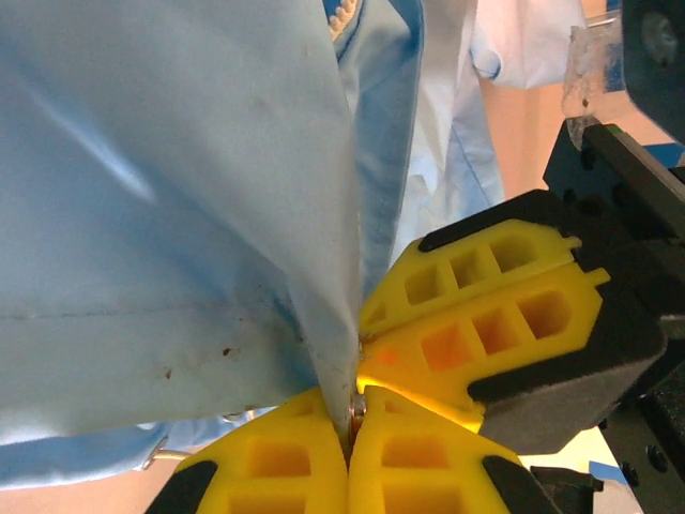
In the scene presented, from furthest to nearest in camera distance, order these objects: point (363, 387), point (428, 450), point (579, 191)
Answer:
point (579, 191), point (363, 387), point (428, 450)

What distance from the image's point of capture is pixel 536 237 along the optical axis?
4.06 inches

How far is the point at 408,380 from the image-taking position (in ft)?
0.31

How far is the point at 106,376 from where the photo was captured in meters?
0.11

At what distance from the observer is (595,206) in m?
0.11

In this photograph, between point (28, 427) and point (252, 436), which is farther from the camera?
point (28, 427)

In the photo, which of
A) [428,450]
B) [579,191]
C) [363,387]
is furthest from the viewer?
[579,191]

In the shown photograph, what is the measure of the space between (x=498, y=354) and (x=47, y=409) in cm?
10.7

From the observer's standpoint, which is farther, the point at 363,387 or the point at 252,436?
the point at 363,387

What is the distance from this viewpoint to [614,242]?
9.7 cm

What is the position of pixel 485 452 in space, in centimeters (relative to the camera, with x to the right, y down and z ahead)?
(2.3, 3.1, 6.6)

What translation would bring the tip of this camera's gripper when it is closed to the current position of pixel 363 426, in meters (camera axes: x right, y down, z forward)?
(0.002, -0.005, -0.019)

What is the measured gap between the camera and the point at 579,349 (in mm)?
84

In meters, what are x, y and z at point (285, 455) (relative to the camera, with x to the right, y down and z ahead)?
(-0.010, 0.035, 0.073)

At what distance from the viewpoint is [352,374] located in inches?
3.52

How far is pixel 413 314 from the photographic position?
104mm

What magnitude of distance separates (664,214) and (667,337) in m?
0.03

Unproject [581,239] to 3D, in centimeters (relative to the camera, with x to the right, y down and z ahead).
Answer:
(5.6, -0.4, 9.9)

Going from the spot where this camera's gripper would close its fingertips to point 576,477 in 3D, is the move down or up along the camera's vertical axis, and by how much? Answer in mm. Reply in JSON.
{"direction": "down", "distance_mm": 183}

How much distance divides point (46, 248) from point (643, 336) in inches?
5.41

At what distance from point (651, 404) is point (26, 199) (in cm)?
16.7

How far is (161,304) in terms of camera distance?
120 millimetres

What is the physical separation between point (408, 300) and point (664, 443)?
0.07 metres

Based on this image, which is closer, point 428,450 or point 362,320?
point 428,450

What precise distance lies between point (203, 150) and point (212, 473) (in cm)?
6.9

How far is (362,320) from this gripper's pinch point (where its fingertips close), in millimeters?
24

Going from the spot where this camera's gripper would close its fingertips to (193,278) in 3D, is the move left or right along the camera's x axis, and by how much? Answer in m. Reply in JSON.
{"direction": "left", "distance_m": 0.046}
